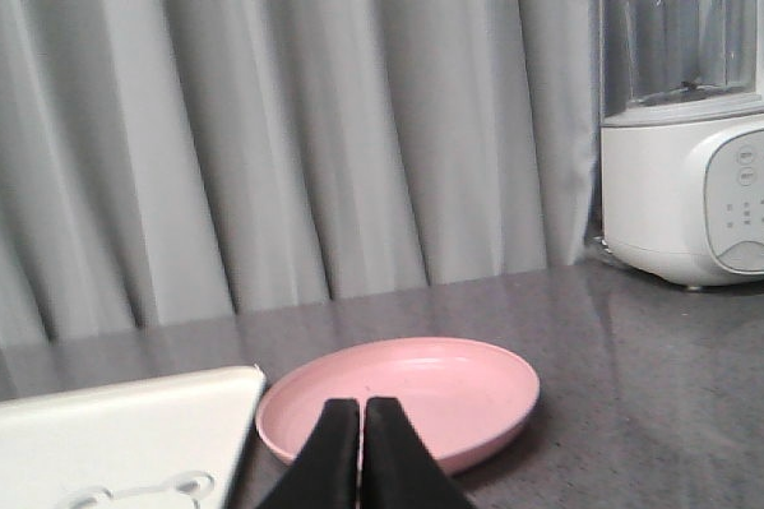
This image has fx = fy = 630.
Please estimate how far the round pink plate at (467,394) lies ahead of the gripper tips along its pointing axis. 0.317 m in the pointing direction.
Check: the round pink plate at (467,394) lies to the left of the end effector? No
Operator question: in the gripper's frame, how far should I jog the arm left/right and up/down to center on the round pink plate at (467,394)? You'd move 0.083 m right and 0.178 m down.
